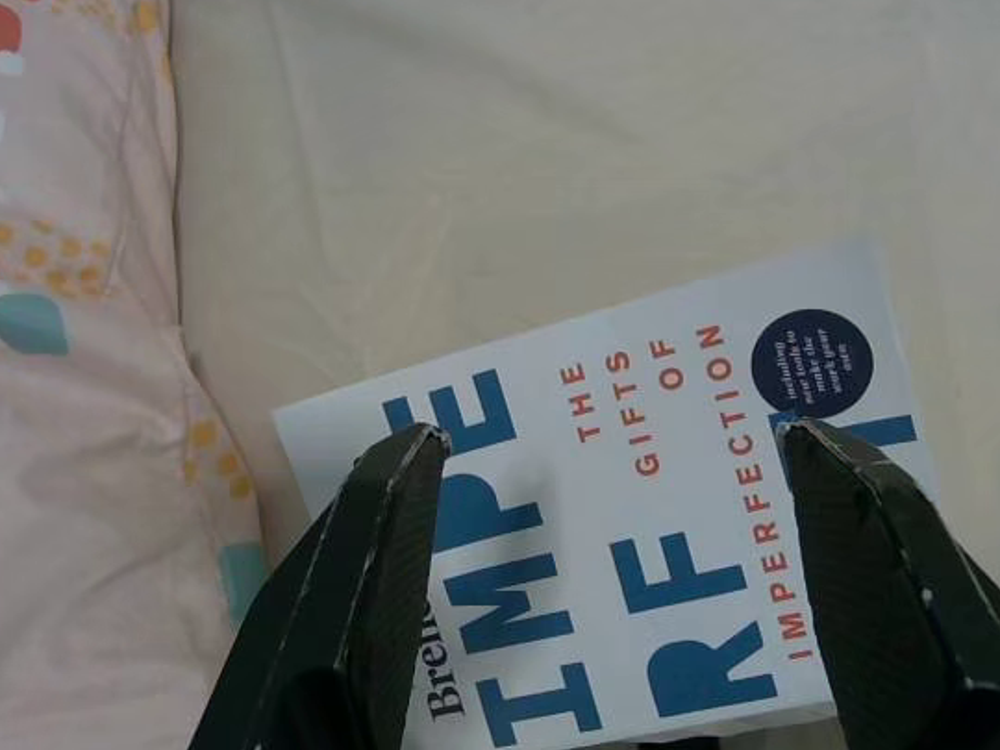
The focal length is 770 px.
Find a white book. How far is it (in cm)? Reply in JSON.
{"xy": [641, 537], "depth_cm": 25.2}
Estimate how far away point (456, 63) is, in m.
0.341
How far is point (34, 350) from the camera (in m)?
0.251
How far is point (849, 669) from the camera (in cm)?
8.9
